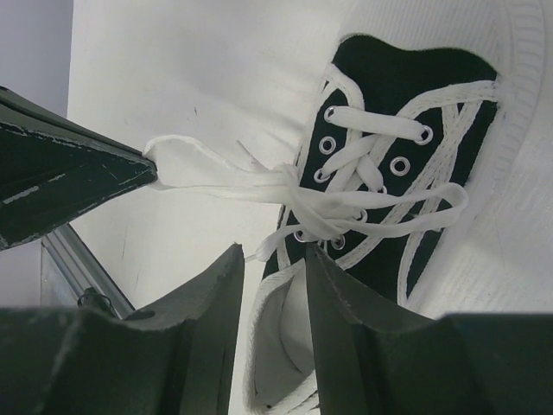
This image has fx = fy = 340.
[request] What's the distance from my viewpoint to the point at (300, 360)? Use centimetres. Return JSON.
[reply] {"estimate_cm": 21.2}
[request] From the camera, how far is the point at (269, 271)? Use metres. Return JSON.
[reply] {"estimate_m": 0.167}
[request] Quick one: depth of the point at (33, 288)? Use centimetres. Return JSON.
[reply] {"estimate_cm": 69.4}
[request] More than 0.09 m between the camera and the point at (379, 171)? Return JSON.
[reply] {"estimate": true}
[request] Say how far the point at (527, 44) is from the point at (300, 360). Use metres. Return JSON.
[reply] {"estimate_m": 0.198}
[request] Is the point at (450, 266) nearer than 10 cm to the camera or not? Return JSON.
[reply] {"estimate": false}
